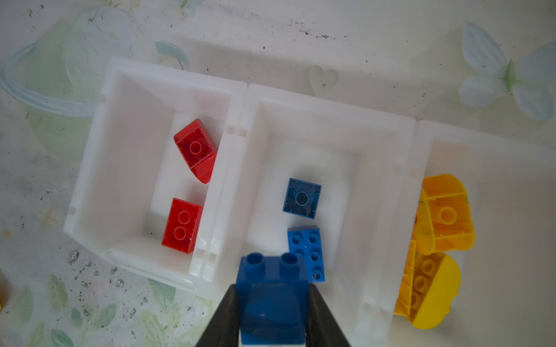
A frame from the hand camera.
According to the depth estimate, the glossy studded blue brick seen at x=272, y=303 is 84 millimeters from the camera.
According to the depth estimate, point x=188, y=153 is 210 millimeters from the camera.
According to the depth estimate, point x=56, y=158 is 252 millimeters from the camera.
